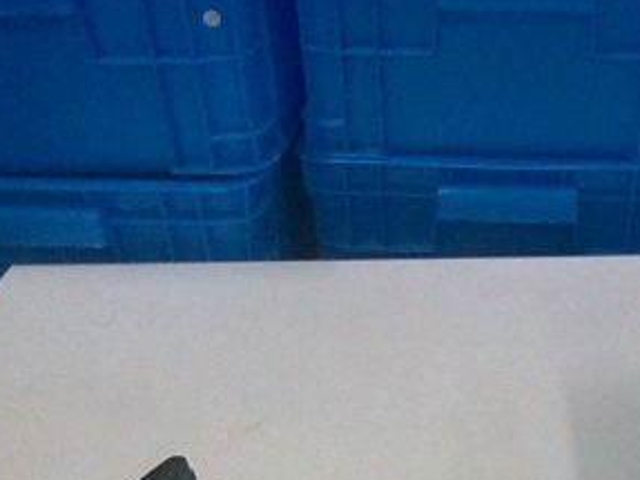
From where the picture was taken, point column 61, row 168 is about 26.0 in away.
Point column 520, row 90 appears at a camera distance of 24.4 in.
Point column 335, row 137 lies at roughly 26.2 in from the camera.
Straight-line distance, point column 505, row 65 to point column 335, row 137: 5.2 in.
Going straight from point column 520, row 90 to point column 299, row 231 covers 8.4 in.
